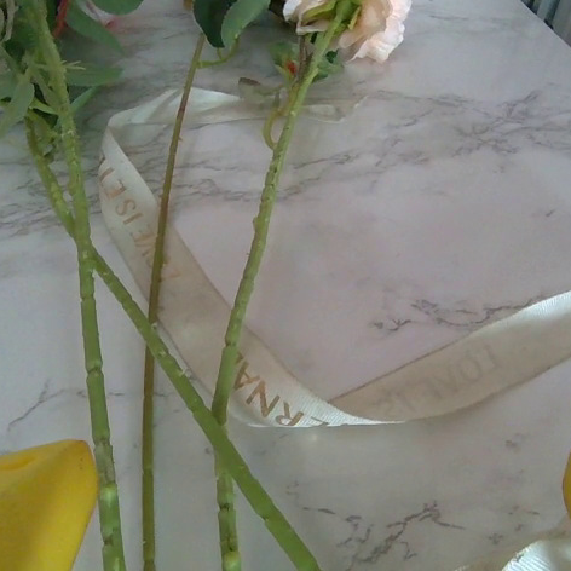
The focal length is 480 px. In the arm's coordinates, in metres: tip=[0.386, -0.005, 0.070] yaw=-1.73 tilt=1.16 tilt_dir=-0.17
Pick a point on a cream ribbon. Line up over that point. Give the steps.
Cream ribbon: pixel (509, 342)
Going straight down, the gripper lands at: (325, 542)
Gap right in the picture ≈ 0.070 m
Gap up in the picture ≈ 0.070 m
Picture right, in the arm's axes = (cos(yaw), sin(yaw)) = (cos(-1.73), sin(-1.73)) = (-0.159, -0.987)
Picture up, in the arm's axes = (-sin(yaw), cos(yaw)) = (0.987, -0.159)
Move = gap right · picture right + gap up · picture up = 0.070 · (-0.159, -0.987) + 0.070 · (0.987, -0.159) = (0.058, -0.080) m
Goal = tip + move = (0.386, -0.005) + (0.058, -0.080) = (0.444, -0.085) m
Distance to move = √(0.058² + (-0.080)²) = 0.099 m
Lined up before moving (within 0.02 m)? 0.099 ≥ 0.02, so no
